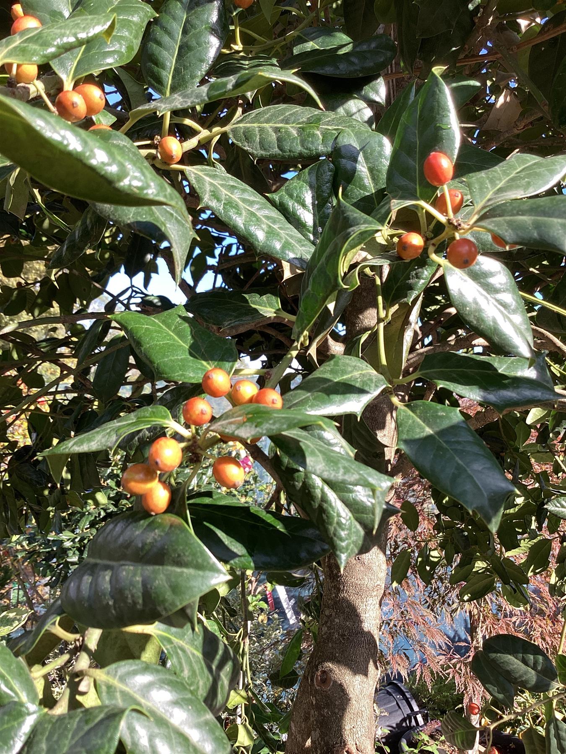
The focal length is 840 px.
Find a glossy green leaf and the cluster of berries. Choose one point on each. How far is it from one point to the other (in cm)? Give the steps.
Glossy green leaf: at (222, 90), depth ≈ 30.8 cm
Cluster of berries: at (174, 450), depth ≈ 26.9 cm
Offset across the image ≈ 12.9 cm
Depth offset = 30.8 - 26.9 = 3.9 cm
Straight-line distance = sqrt(offset across the image^2 + depth offset^2) = sqrt(12.9^2 + 3.9^2) = 13.5 cm
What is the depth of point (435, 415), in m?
0.315
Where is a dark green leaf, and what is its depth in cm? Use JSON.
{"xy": [139, 571], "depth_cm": 25.9}
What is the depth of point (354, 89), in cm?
43.9
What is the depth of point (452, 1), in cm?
42.9
